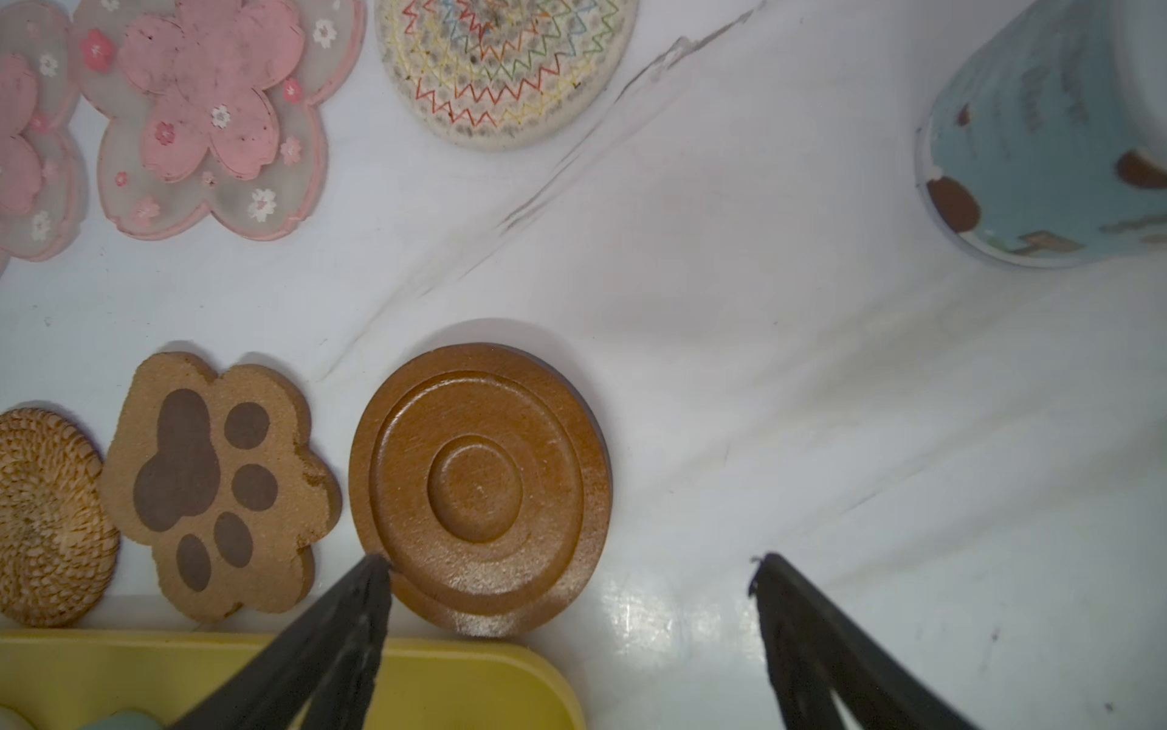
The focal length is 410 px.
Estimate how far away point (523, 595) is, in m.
0.16
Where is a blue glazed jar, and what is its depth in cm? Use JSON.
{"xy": [1043, 135], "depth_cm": 9.8}
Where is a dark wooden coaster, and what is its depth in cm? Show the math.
Pixel: (480, 477)
Edges: (480, 344), (480, 636)
Size in pixels = 636 - 344 = 292 px
Actual size ≈ 10.9 cm
Distance = focal length × actual size / size in pixels = 410 × 10.9 / 292 = 15.3 cm
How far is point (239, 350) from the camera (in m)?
0.19
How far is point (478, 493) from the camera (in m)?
0.17
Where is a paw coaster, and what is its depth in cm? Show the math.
Pixel: (216, 488)
Edges: (181, 611), (262, 366)
Size in pixels = √((262 - 181)² + (611 - 366)²) = 258 px
Actual size ≈ 12.0 cm
Distance = focal length × actual size / size in pixels = 410 × 12.0 / 258 = 19.1 cm
